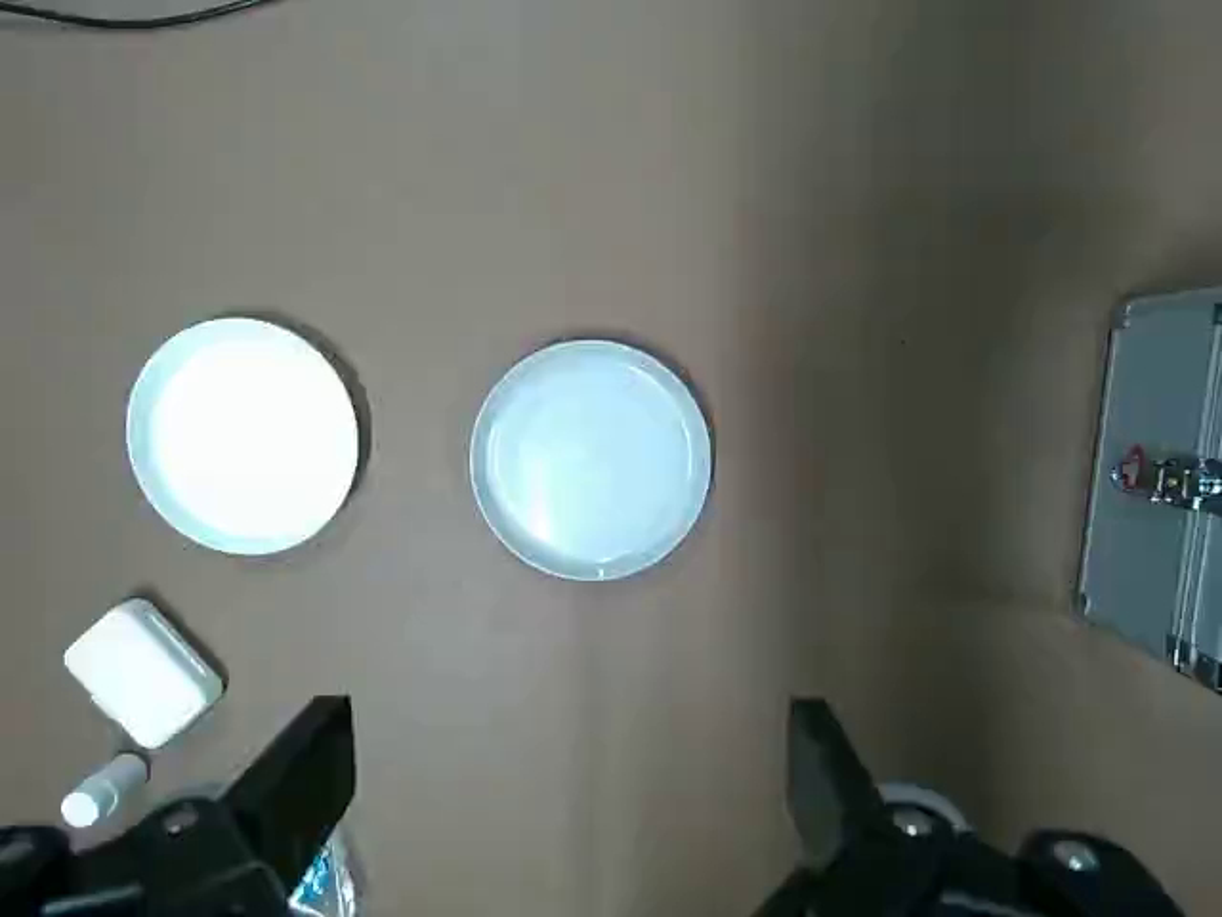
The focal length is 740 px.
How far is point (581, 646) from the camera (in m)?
0.60
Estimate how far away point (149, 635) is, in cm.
58.8
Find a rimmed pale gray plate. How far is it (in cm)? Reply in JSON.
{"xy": [589, 457], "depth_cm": 57.9}
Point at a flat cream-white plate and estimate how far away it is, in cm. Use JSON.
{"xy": [241, 432], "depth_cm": 57.8}
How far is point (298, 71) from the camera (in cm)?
55.3
